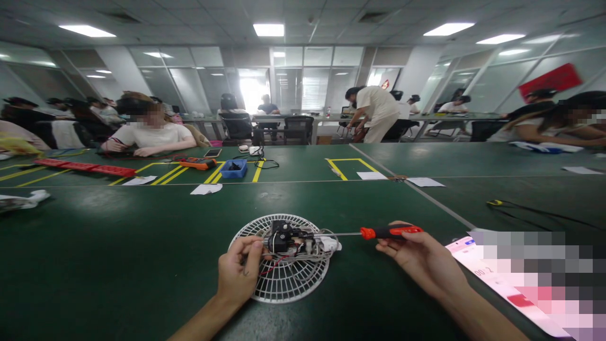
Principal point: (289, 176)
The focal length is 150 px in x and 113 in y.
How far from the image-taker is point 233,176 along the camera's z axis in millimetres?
643

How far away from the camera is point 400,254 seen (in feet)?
0.90

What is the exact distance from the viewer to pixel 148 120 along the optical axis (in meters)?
0.97

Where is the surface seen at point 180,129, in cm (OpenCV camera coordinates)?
(-85.0, -48.6, 117.0)

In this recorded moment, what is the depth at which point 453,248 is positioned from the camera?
323 millimetres

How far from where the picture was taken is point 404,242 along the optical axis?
0.28 metres

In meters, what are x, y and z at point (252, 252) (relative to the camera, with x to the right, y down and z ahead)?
(-0.061, 0.171, 0.250)

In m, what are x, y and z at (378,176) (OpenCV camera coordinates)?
(0.390, 0.001, 0.652)

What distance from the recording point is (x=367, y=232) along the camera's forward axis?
0.854 ft

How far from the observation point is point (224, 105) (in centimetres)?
217.7

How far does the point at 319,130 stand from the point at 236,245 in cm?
580.8

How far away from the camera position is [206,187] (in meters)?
0.57

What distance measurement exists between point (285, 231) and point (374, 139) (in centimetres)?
230.7

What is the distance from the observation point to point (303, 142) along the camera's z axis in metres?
1.19

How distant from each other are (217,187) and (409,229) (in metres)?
0.59
